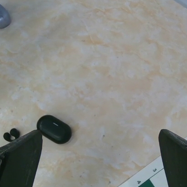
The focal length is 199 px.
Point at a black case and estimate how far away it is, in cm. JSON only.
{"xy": [54, 128], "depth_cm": 35.1}
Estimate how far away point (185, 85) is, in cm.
43.3
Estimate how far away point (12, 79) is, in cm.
40.0
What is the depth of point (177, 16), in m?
0.501
